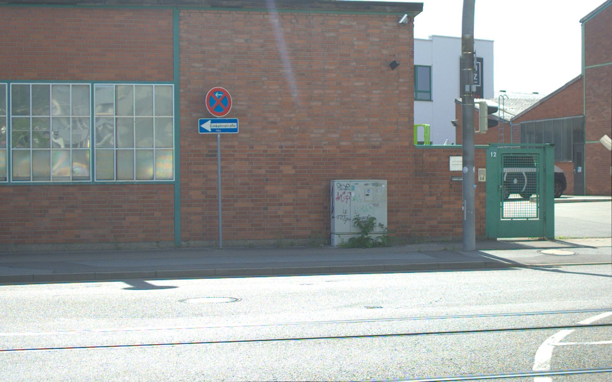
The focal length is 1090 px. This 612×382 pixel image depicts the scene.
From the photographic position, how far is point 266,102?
2233cm

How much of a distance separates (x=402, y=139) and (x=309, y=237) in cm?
285

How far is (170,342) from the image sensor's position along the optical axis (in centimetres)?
990

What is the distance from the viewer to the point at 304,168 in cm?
2264

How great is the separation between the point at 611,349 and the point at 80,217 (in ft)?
47.3

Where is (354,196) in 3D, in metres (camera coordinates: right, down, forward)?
(1.03, 0.18, 22.38)

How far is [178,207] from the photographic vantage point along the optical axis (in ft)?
72.6

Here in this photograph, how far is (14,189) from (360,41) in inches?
301

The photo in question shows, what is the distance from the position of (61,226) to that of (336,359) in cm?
1378

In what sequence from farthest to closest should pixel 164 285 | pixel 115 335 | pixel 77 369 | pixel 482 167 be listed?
1. pixel 482 167
2. pixel 164 285
3. pixel 115 335
4. pixel 77 369

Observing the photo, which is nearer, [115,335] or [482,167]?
[115,335]

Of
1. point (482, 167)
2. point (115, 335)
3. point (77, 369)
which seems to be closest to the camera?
point (77, 369)

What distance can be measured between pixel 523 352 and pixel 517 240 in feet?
50.1

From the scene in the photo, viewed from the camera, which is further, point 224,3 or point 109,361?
point 224,3

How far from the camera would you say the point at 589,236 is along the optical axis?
2478 centimetres

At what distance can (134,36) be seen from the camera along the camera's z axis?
21.9 meters

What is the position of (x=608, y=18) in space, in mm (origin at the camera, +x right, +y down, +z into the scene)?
(12259, -6740, 43919)

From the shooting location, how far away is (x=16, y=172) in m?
21.5

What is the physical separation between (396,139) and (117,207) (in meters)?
5.95

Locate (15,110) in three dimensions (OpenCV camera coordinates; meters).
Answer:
(-5.68, -1.51, 21.50)

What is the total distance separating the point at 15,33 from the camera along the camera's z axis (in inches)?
846

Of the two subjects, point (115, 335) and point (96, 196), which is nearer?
point (115, 335)

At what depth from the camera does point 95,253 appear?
2147 cm
